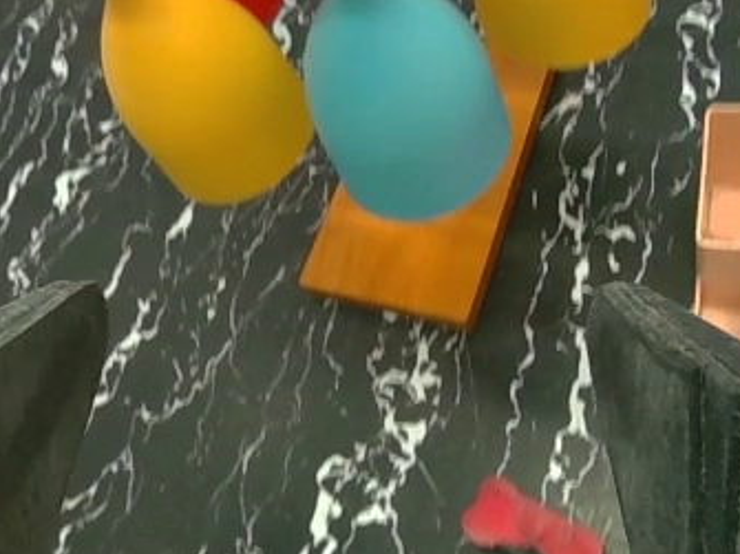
Prompt: In which direction and by how much should the end effector translate sideways to align with the small red scrap? [inches]
Response: About 2.9 inches to the right, I think.

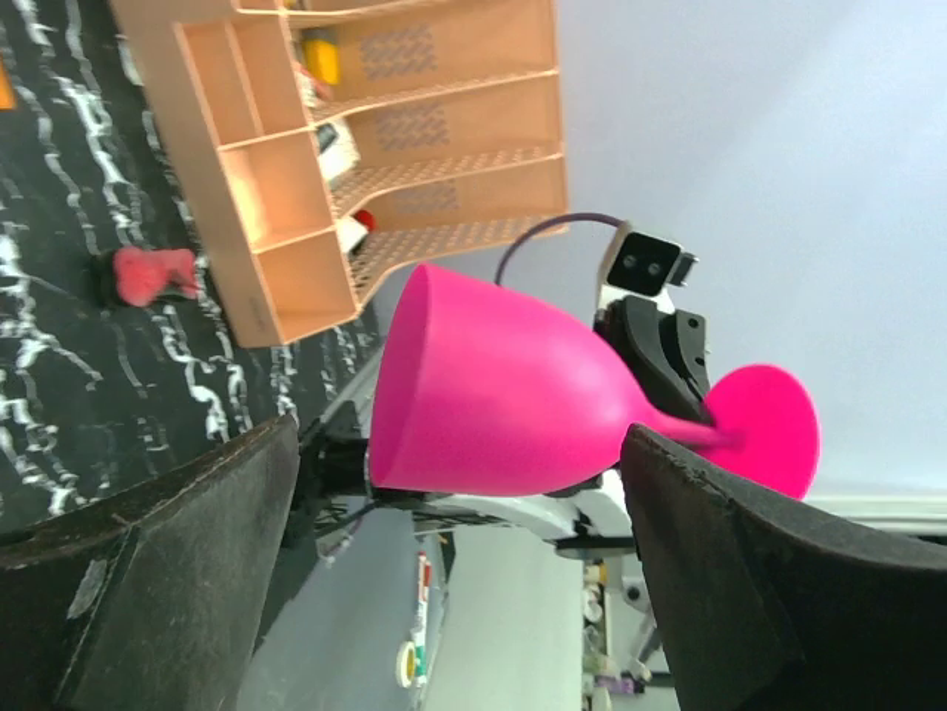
Prompt: In which direction and by how much should the end effector translate sideways to align with the rack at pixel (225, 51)? [inches]
Response: About 6.6 inches to the left, I think.

